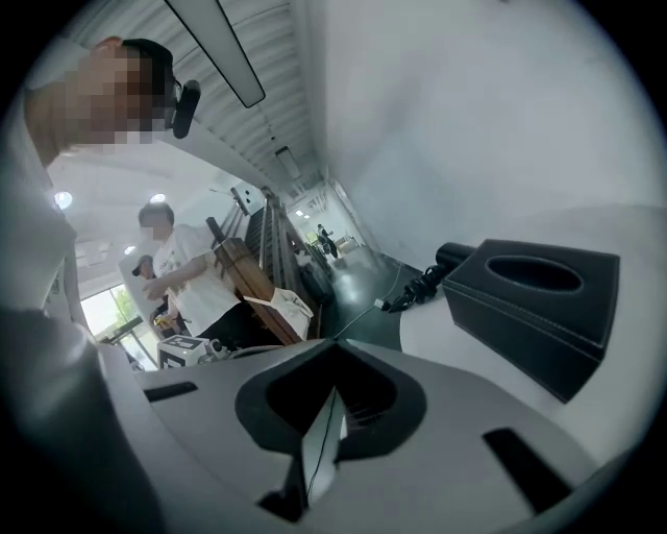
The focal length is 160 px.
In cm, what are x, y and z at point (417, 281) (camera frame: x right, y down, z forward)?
(16.8, 3.3, 30.0)

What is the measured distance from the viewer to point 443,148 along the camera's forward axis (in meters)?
0.524

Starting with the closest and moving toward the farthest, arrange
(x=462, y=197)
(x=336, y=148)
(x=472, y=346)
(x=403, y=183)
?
(x=472, y=346), (x=462, y=197), (x=403, y=183), (x=336, y=148)

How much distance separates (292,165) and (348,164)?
1.203 meters

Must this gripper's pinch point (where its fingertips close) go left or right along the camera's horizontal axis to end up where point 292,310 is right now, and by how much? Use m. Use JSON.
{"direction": "left", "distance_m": 0.282}

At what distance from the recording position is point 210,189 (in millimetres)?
3331

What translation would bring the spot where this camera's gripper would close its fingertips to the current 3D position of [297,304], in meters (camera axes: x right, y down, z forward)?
(-0.268, 0.229, 1.001)

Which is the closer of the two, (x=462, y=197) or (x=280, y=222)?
(x=462, y=197)

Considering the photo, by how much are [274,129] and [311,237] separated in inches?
121.97

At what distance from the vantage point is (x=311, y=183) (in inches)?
169.81

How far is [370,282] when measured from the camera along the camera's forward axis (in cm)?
239.8

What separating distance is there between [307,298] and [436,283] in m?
1.965

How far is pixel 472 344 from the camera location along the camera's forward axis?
6.64 inches

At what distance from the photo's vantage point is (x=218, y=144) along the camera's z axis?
128.0 centimetres

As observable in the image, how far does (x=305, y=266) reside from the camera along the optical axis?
248.1cm

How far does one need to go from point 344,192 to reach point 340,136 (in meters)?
1.479

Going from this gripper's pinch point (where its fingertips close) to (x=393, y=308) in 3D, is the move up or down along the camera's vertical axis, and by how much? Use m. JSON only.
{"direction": "down", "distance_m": 0.040}

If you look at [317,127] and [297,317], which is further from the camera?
[317,127]

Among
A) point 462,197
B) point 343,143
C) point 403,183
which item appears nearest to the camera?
point 462,197

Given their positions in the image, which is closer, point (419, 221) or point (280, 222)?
point (419, 221)

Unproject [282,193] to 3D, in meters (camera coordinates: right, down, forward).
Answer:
(-1.487, -2.032, 4.121)

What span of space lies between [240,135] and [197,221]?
214.6 centimetres

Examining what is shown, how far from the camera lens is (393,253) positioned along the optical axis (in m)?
2.362

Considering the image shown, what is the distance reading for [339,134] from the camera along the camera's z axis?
4.619 ft

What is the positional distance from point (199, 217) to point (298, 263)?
2.523m

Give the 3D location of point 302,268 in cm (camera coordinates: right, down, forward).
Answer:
(-51.4, 5.3, 244.5)

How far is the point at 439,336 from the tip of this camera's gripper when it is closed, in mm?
219
